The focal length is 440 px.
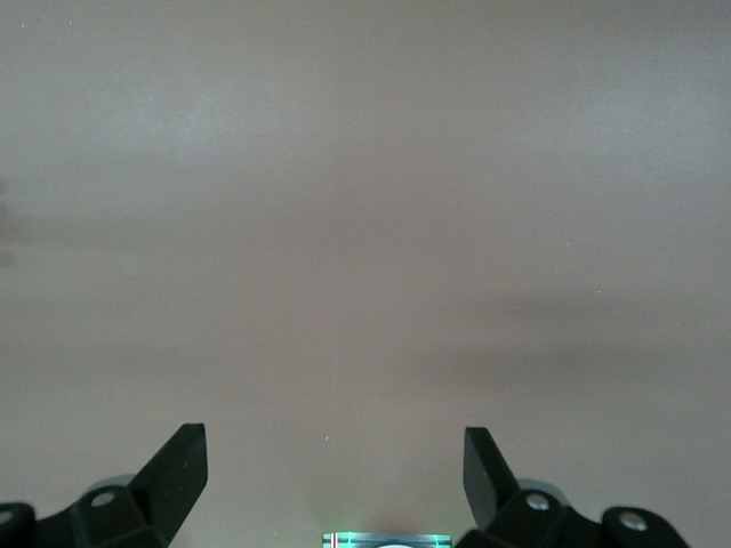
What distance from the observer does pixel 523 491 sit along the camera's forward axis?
0.108 metres

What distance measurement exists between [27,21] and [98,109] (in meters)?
0.122

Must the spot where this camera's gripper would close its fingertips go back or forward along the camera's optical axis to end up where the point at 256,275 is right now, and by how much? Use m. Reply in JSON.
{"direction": "forward", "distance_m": 0.424}

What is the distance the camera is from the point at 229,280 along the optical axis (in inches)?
23.20

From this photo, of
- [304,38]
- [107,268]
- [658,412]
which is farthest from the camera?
[658,412]

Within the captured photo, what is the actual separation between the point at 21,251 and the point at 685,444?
96.4 cm

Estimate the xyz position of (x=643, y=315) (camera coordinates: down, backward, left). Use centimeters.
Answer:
(5.4, -59.6, -37.4)

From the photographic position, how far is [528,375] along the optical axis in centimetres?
61.4

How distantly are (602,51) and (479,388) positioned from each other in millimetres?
458

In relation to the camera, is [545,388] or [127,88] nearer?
[127,88]

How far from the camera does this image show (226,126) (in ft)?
1.802

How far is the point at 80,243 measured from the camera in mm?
580

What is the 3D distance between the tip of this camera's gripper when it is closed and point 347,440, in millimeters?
504

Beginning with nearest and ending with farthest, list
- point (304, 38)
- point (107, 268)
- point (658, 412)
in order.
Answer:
point (304, 38) → point (107, 268) → point (658, 412)

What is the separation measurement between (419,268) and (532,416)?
0.271m

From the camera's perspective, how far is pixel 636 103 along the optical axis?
542 mm

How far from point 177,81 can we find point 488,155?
15.58 inches

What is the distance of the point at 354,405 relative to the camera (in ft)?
2.050

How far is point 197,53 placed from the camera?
53.2 centimetres

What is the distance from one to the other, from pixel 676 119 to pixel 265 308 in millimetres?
578

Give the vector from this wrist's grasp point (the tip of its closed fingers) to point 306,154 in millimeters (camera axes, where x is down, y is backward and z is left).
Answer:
(-212, -392, 67)

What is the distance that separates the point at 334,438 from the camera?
2.085ft

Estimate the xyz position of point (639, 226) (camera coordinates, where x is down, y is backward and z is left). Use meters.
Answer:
(-0.064, -0.572, -0.353)

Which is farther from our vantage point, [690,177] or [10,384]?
[10,384]

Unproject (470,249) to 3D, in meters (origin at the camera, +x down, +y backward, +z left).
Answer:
(-0.035, -0.580, -0.133)

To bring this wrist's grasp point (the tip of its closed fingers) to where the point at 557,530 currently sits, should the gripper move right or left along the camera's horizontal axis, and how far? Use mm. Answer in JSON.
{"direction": "right", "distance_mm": 52}

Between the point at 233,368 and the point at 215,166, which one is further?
the point at 233,368
